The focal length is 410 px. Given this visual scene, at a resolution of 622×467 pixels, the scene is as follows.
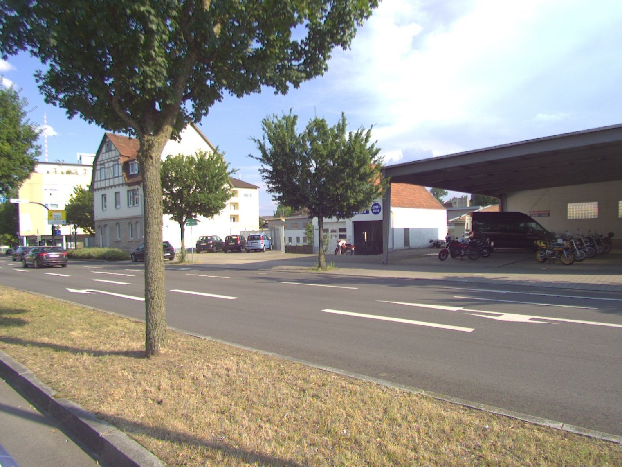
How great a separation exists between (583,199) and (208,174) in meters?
28.3

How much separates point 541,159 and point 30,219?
72523mm

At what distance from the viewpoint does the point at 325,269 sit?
62.1 feet

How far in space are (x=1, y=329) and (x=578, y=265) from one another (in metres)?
19.7

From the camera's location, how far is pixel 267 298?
34.1 ft

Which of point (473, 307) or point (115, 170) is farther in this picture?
point (115, 170)

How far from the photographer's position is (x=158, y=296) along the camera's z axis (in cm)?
1116

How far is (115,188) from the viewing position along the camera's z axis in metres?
39.5

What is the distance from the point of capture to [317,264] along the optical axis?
899 inches

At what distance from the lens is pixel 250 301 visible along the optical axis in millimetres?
9882

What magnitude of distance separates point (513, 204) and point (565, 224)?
14.3 feet

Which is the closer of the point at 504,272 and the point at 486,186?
the point at 504,272

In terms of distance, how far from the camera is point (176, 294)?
37.7 feet

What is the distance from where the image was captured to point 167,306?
367 inches

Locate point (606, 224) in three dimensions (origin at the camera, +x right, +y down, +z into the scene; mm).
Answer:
(22107, -667, 30769)

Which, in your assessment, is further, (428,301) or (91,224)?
(91,224)

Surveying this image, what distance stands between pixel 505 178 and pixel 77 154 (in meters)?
80.4

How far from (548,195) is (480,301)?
29.0 metres

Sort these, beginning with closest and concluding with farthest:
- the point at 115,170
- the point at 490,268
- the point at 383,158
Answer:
1. the point at 490,268
2. the point at 383,158
3. the point at 115,170

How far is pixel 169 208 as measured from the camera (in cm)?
2704

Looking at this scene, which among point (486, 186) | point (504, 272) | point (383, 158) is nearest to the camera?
point (504, 272)

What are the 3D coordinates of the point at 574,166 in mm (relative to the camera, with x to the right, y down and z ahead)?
(14279, -3535, 22268)

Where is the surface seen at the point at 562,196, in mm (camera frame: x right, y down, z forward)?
(20101, -2885, 32831)
